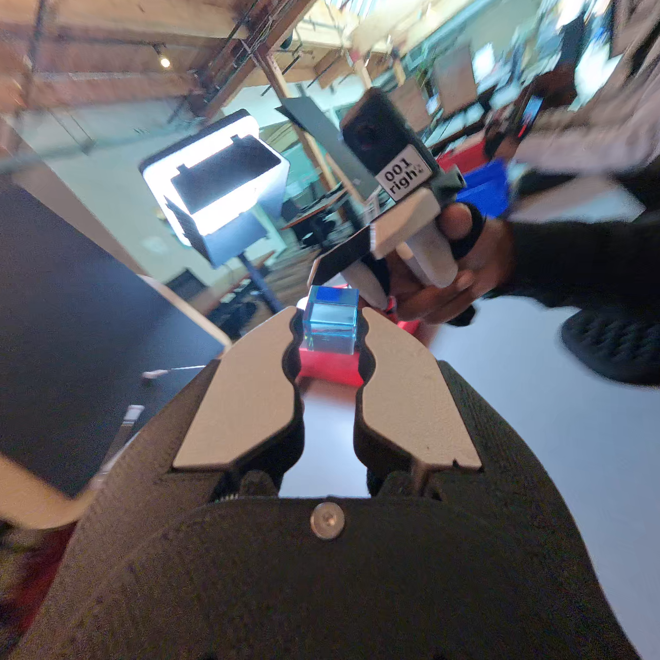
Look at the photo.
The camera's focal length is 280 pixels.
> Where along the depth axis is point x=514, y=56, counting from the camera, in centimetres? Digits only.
299.5
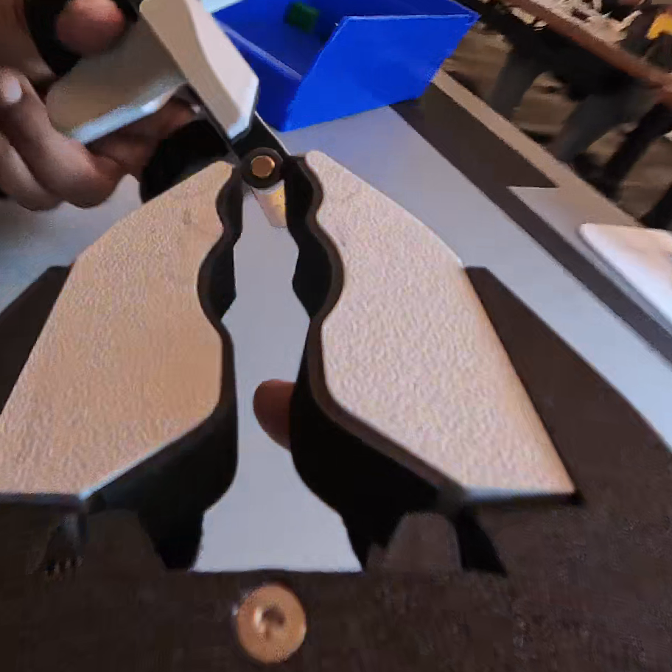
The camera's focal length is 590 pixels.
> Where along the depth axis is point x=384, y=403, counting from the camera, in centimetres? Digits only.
7.7
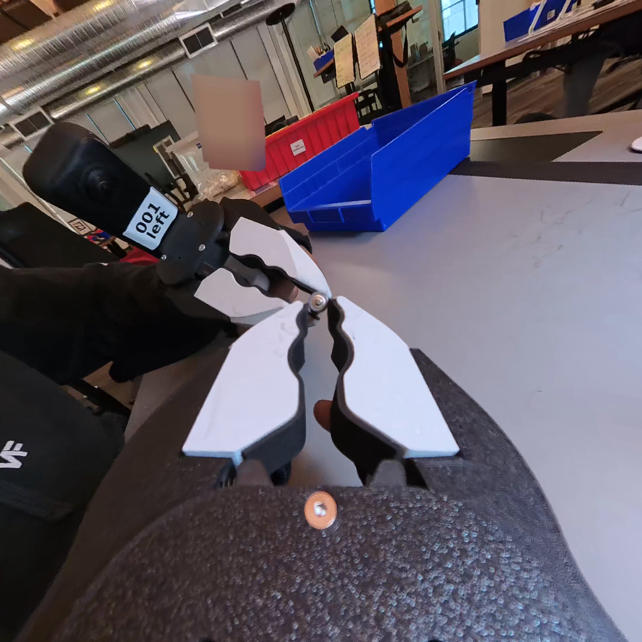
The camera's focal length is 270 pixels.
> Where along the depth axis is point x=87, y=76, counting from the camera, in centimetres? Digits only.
429.2
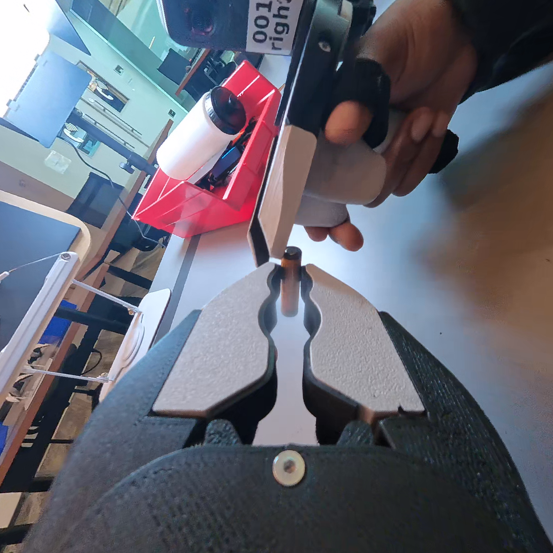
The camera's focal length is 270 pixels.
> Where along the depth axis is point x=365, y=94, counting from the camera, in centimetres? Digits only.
11.7
